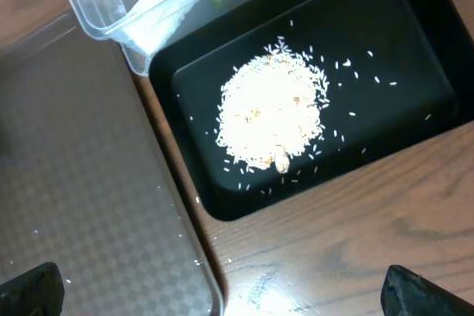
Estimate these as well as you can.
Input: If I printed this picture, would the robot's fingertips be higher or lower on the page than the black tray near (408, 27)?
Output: lower
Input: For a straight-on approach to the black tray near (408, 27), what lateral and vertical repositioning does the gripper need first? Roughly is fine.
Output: right 7 inches; up 3 inches
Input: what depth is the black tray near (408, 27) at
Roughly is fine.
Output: 12 inches
